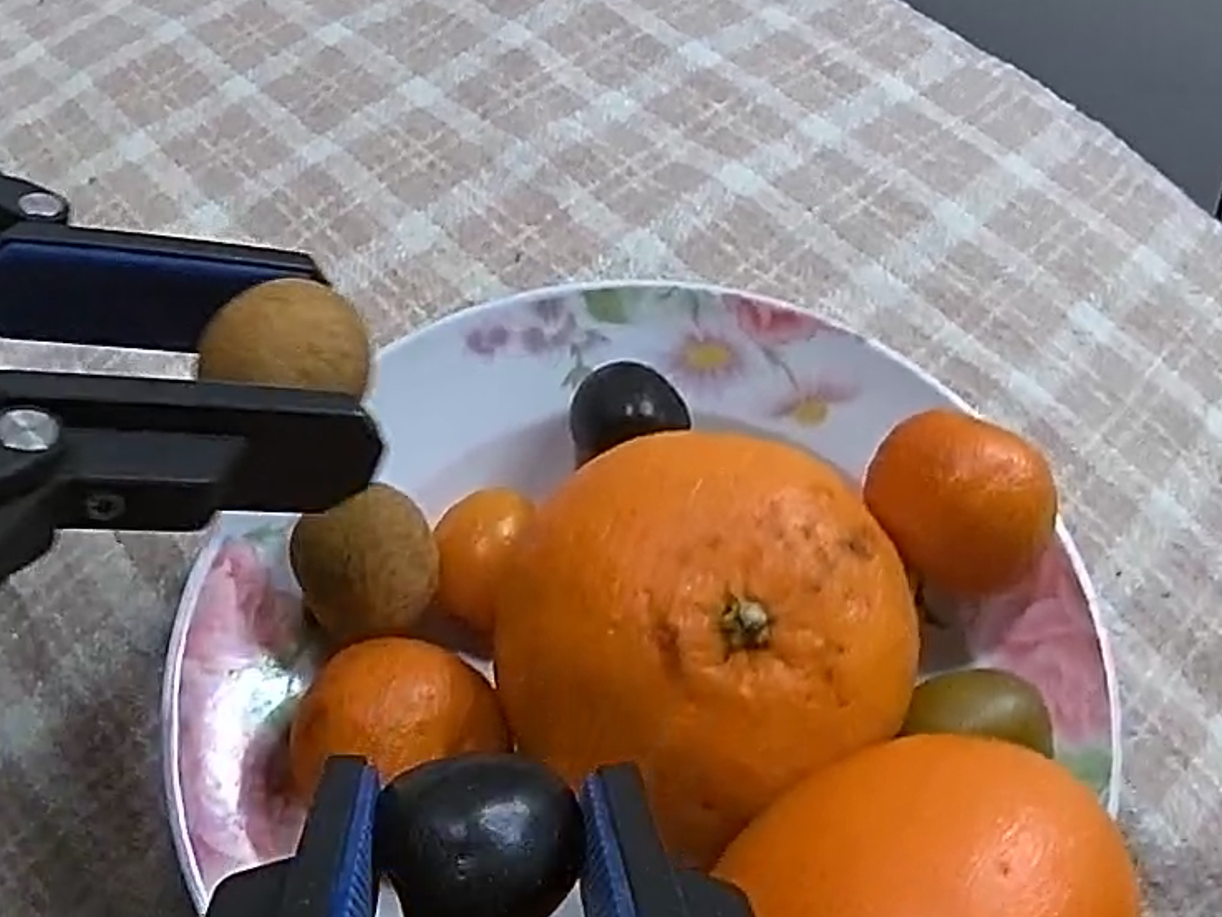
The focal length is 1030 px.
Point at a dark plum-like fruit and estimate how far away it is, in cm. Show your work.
Pixel: (478, 853)
Edge pixels: (397, 895), (576, 800)
Apparent span = √((576 − 397)² + (895 − 800)²) = 203 px
Real span ≈ 2.3 cm
Distance from the camera = focal length × real span / apparent span = 1030 × 2.3 / 203 = 11.7 cm
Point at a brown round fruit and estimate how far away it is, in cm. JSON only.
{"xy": [357, 566], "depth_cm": 18.2}
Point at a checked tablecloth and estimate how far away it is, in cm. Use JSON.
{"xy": [461, 17], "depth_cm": 31.5}
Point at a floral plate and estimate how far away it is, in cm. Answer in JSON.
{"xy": [811, 350], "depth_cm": 20.9}
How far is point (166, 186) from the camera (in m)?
0.292
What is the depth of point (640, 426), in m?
0.198
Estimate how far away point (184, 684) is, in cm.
18.1
